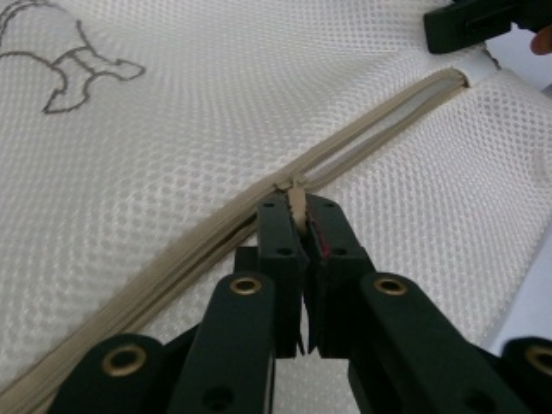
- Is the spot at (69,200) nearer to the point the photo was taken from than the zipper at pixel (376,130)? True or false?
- true
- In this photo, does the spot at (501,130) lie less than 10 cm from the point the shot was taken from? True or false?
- false
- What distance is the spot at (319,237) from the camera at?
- ~8.6 cm
